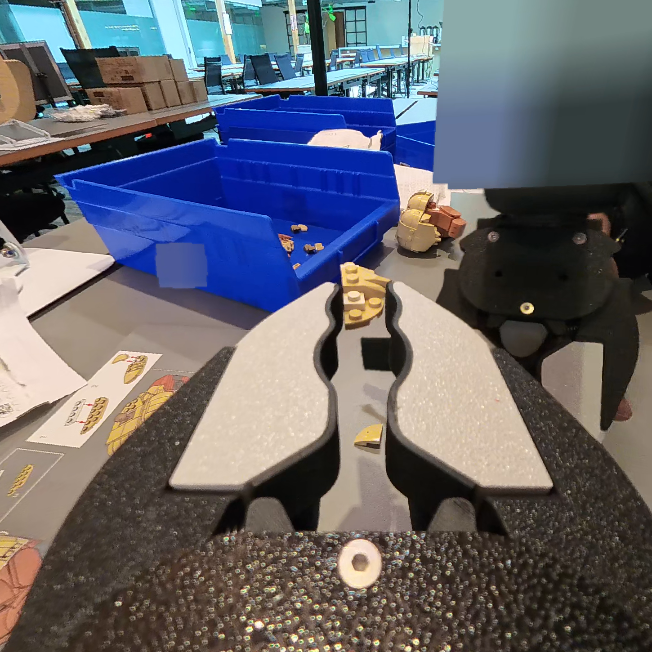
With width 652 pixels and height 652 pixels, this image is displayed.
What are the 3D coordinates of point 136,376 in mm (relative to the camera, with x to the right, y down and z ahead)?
(-141, 37, 294)

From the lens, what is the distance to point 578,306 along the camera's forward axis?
161mm

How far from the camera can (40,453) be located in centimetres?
24.6

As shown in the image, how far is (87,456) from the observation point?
0.24 metres

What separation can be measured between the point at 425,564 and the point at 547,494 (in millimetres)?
26

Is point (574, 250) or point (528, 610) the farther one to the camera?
point (574, 250)

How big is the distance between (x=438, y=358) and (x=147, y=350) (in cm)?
28.8

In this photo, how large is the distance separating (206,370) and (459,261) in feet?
1.20

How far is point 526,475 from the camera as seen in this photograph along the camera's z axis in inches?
2.42

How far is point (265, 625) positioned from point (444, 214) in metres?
0.41

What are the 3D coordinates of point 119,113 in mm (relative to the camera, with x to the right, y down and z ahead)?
(-1157, -1224, 2196)

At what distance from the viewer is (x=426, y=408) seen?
76 mm

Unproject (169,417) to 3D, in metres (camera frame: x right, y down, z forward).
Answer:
(-0.031, 0.019, 0.079)

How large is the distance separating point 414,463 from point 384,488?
150 millimetres

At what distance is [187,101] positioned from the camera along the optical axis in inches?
102.42

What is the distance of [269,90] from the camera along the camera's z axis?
3.85 metres

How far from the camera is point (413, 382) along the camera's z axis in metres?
0.08

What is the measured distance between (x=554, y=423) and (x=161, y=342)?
31.5cm

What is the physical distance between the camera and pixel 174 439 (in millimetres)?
74
